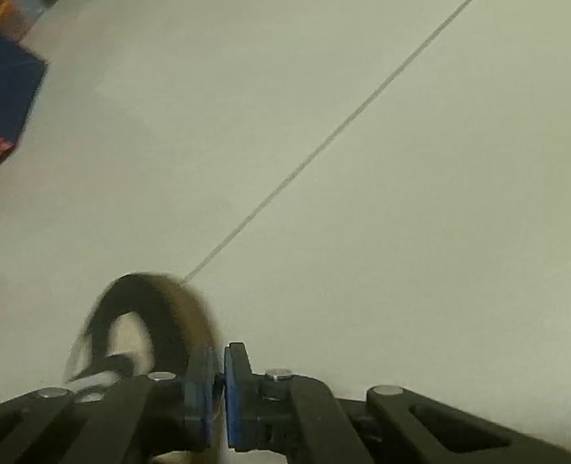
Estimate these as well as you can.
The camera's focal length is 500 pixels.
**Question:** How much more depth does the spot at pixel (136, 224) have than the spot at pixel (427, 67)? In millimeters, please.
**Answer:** 106 mm

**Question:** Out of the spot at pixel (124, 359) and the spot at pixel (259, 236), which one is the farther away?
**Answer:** the spot at pixel (259, 236)

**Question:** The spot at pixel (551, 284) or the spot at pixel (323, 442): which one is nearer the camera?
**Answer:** the spot at pixel (323, 442)

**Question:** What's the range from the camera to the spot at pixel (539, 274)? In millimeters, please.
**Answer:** 186 mm

